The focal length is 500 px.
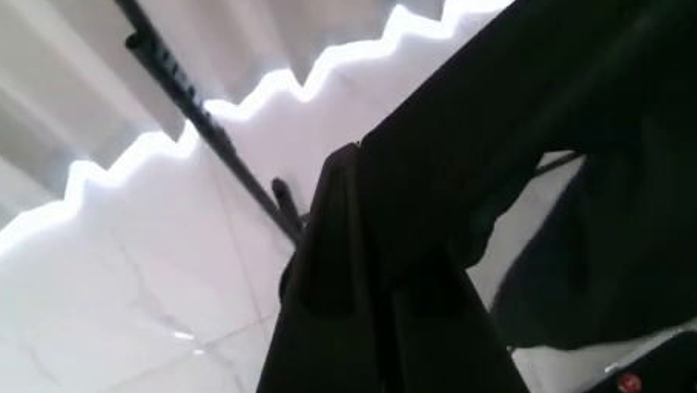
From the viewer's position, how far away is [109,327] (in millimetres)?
1117

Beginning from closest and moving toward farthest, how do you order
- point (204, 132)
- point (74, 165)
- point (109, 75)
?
1. point (204, 132)
2. point (109, 75)
3. point (74, 165)

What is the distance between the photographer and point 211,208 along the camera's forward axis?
1.21m

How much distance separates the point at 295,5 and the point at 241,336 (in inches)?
29.67

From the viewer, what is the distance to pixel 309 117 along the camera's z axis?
1273mm

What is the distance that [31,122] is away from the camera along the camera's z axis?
110.2 centimetres

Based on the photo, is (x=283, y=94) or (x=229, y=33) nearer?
(x=229, y=33)

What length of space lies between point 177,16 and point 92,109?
321 millimetres

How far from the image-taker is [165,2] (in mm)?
989

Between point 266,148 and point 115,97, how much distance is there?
37.7cm

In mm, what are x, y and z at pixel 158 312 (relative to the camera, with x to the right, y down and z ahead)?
(-434, 265, 1116)

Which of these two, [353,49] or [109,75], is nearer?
[109,75]

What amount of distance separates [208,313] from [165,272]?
153 millimetres

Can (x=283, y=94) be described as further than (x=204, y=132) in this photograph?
Yes

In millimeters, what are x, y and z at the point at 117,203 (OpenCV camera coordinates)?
(-594, 18, 1239)

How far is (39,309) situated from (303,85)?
33.60 inches

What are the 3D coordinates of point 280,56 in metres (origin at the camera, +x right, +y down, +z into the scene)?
(-0.172, -0.350, 1.216)

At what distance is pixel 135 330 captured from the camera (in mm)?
1107

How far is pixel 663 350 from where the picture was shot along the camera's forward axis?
0.74 metres

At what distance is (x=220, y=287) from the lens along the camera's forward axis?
112.5 centimetres

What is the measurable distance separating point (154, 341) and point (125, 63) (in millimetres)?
623

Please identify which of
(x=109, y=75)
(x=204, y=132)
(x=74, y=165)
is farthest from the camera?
(x=74, y=165)

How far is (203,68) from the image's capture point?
45.92 inches
